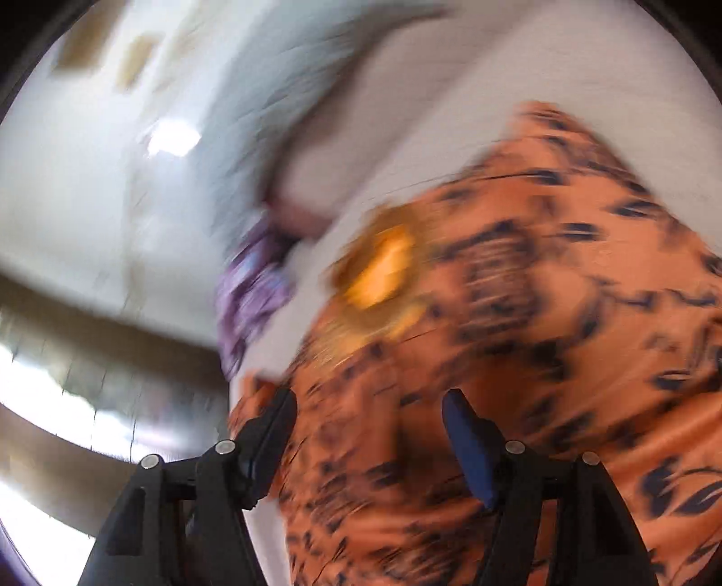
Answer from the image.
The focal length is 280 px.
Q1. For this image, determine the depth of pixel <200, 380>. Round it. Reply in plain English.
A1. Along the camera's viewing axis, pixel <200, 380> is 1.01 metres out.

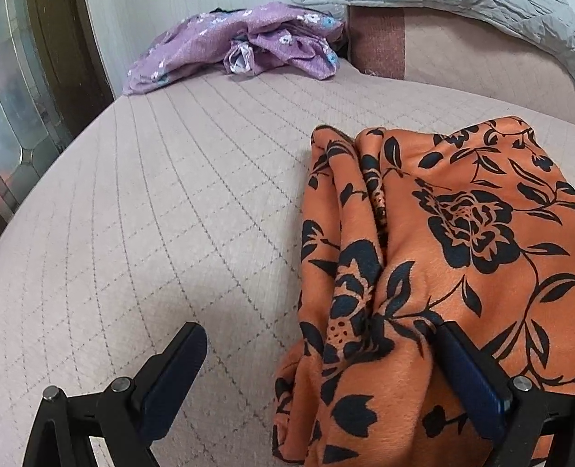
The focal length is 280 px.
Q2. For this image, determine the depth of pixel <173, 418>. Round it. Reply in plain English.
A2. Along the camera's viewing axis, pixel <173, 418> is 0.07 metres out.

